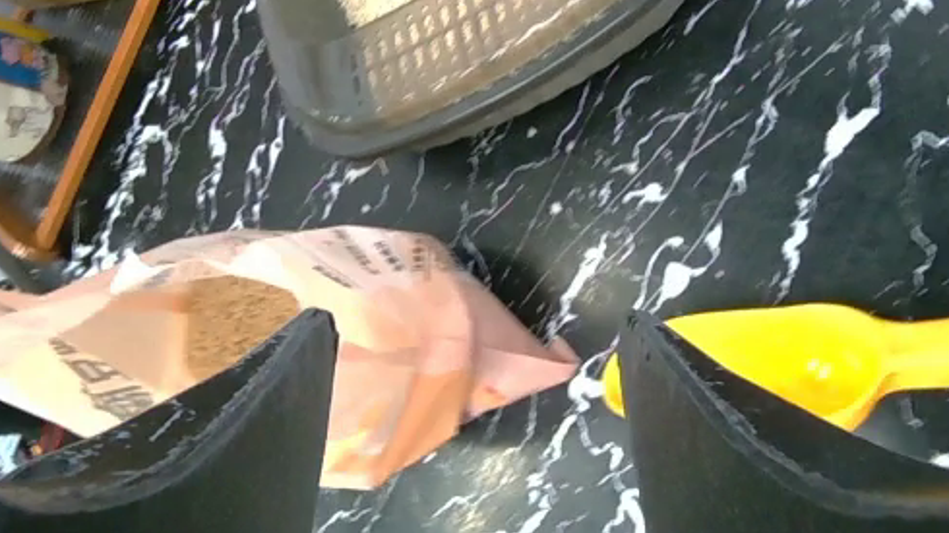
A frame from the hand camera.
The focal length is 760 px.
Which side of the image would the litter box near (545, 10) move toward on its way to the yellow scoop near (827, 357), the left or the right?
right
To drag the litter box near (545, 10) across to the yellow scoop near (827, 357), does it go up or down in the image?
down
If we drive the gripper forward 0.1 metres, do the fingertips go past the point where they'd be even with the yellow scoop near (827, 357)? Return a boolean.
true
